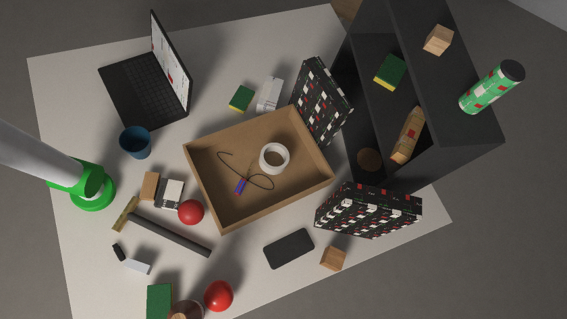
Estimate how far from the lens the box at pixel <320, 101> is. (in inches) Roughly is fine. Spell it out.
Thirty-nine inches
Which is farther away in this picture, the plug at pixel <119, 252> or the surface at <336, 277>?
The surface at <336, 277>
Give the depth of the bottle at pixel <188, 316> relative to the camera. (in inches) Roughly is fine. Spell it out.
Twenty-seven inches
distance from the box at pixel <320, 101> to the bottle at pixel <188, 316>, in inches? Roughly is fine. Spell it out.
Twenty-six inches
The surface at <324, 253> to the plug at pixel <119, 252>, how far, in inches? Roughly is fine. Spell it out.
Twenty-four inches
